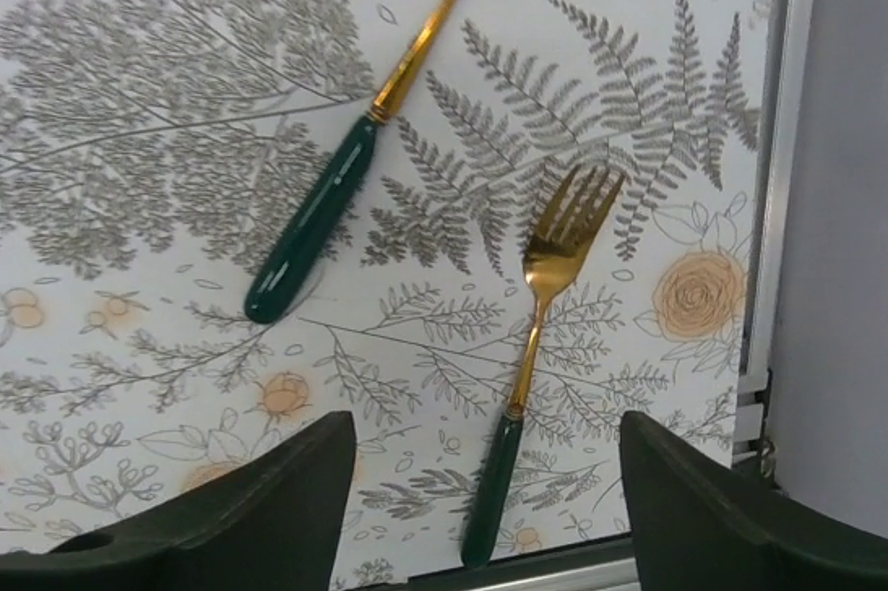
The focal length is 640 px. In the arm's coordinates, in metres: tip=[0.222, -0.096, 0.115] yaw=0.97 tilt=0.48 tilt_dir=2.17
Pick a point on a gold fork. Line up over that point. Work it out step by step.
Gold fork: pixel (564, 234)
Going straight down, the gripper lands at: (438, 281)
Offset right in the picture ≈ 0.050 m
Offset up in the picture ≈ 0.016 m
Picture right, in the arm's axes = (cos(yaw), sin(yaw)) = (cos(0.97), sin(0.97)) = (0.565, 0.825)
Picture up, in the arm's axes = (-sin(yaw), cos(yaw)) = (-0.825, 0.565)
Move = offset right × picture right + offset up × picture up = 0.050 × (0.565, 0.825) + 0.016 × (-0.825, 0.565) = (0.015, 0.050) m
New position = tip + move = (0.222, -0.096) + (0.015, 0.050) = (0.237, -0.046) m
Distance to move = √(0.015² + 0.050²) = 0.052 m
Lined up before the move (within 0.02 m)? 0.052 ≥ 0.02, so no
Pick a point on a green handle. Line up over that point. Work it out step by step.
Green handle: pixel (286, 270)
Going straight down, the gripper lands at: (438, 281)
Offset right in the picture ≈ -0.053 m
Offset up in the picture ≈ 0.012 m
Picture right, in the arm's axes = (cos(yaw), sin(yaw)) = (cos(0.97), sin(0.97)) = (0.565, 0.825)
Picture up, in the arm's axes = (-sin(yaw), cos(yaw)) = (-0.825, 0.565)
Move = offset right × picture right + offset up × picture up = -0.053 × (0.565, 0.825) + 0.012 × (-0.825, 0.565) = (-0.040, -0.037) m
New position = tip + move = (0.222, -0.096) + (-0.040, -0.037) = (0.182, -0.133) m
Distance to move = √((-0.040)² + (-0.037)²) = 0.054 m
Lined up before the move (within 0.02 m)? 0.054 ≥ 0.02, so no
